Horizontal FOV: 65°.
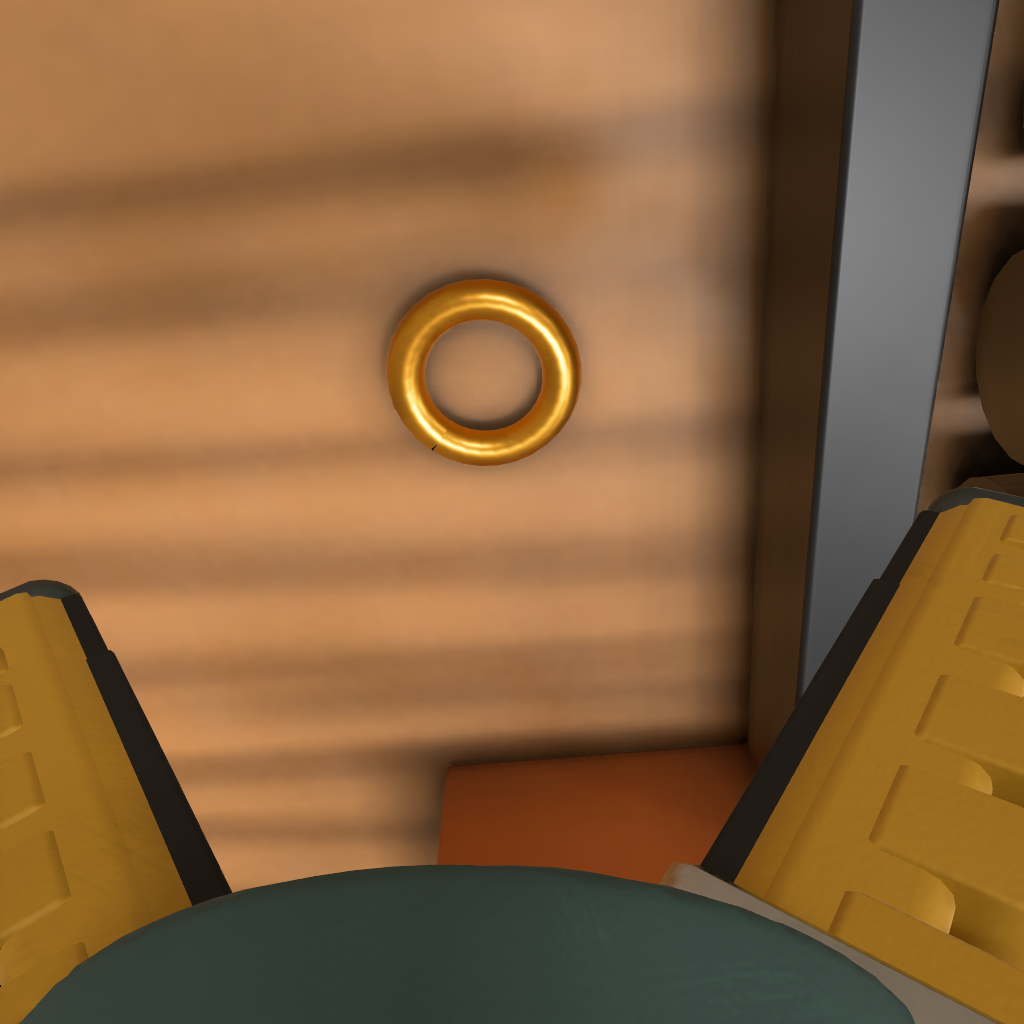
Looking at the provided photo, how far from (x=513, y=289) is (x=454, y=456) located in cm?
5.5

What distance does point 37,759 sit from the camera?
0.080m

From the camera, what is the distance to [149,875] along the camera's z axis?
0.222 ft

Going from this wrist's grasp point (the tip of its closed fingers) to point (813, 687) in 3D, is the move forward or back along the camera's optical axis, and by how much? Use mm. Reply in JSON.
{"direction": "back", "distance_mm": 38}

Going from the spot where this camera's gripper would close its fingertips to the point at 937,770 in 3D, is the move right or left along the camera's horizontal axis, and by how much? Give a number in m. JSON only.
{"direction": "right", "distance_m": 0.037}

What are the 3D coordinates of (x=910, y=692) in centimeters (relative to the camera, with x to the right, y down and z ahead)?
(3.6, 1.7, 7.4)

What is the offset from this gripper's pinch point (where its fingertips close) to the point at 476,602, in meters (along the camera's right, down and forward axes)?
(-0.011, 0.017, 0.180)

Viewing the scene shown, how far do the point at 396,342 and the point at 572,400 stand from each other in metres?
0.055

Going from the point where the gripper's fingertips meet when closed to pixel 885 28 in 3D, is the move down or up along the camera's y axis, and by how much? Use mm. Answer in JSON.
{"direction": "up", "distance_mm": 110}

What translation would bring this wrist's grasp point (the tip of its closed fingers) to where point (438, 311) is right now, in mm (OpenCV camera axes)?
(-19, -73, 113)

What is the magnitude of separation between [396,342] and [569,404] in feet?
0.180

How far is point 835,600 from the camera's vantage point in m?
0.227

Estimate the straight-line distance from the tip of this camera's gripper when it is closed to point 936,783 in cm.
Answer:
6.4

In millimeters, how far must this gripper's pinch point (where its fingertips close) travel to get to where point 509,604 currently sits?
182

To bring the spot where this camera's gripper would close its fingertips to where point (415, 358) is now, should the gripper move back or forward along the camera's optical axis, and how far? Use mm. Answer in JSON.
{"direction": "forward", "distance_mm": 121}

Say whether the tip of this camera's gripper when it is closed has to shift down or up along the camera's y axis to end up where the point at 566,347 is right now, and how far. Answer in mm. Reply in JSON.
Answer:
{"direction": "up", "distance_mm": 64}

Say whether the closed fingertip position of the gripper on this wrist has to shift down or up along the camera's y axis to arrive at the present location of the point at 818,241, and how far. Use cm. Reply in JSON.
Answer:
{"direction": "up", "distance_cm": 7.9}

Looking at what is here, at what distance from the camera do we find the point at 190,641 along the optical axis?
0.309 metres

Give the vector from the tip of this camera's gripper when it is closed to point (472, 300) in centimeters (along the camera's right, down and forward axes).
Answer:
(-0.9, -7.6, 11.1)

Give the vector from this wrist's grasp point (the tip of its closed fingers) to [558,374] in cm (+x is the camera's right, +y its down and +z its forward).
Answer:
(1.6, -5.7, 12.2)
